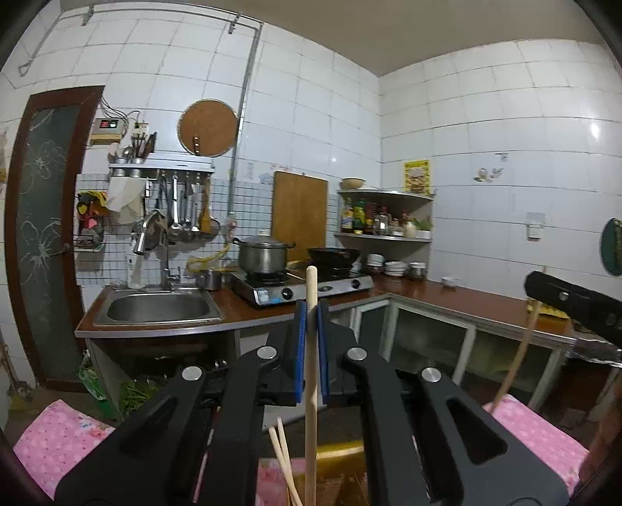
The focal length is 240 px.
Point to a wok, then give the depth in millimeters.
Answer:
(334, 255), 1313 millimeters

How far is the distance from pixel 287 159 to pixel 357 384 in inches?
62.96

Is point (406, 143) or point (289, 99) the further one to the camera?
point (406, 143)

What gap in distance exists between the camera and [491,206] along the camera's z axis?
1.295m

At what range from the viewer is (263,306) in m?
1.007

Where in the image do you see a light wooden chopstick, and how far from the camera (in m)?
[311, 389], 0.104 m

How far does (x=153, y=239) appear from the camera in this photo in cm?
103.3

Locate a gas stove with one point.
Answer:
[300,287]

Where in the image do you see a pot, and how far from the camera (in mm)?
[262, 253], 1095 mm

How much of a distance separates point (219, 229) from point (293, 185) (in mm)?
570

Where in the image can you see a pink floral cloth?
(58,440)

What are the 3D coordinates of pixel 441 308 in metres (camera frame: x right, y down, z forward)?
(0.667, 0.307, 1.076)

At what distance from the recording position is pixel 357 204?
176.7cm

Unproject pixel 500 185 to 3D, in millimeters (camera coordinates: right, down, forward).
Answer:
(1299, -431, 1227)

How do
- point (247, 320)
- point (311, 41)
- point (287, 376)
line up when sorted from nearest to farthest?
point (287, 376), point (247, 320), point (311, 41)

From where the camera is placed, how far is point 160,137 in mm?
1034

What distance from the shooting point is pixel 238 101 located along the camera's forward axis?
126.5cm

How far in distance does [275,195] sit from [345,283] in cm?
70.4

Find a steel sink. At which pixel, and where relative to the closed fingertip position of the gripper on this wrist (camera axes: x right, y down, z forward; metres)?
(158, 308), offset (-0.632, 0.213, 0.698)

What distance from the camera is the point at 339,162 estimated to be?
70.73 inches

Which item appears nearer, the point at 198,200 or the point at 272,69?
the point at 198,200

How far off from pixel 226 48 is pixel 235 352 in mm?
1798

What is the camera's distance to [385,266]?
74.39 inches
